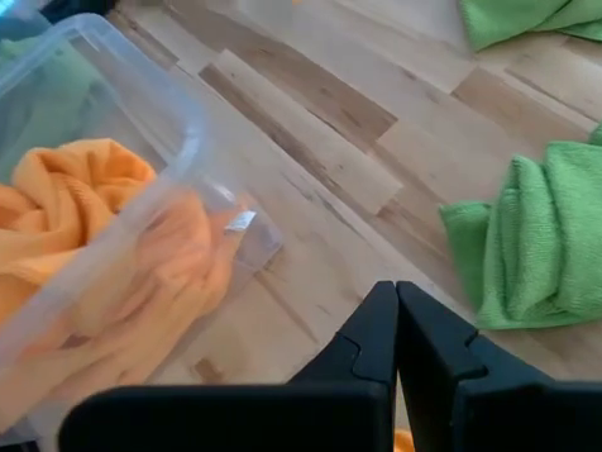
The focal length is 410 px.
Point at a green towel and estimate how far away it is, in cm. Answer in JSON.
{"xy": [582, 247], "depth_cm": 23.1}
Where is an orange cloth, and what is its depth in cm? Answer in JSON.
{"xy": [28, 223], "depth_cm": 25.7}
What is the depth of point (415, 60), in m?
0.383
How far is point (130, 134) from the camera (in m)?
0.437
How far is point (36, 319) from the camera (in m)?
0.194
